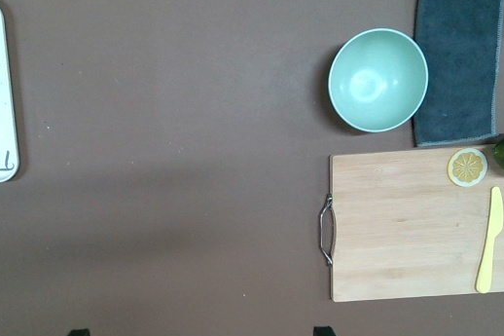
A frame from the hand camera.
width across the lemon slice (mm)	59
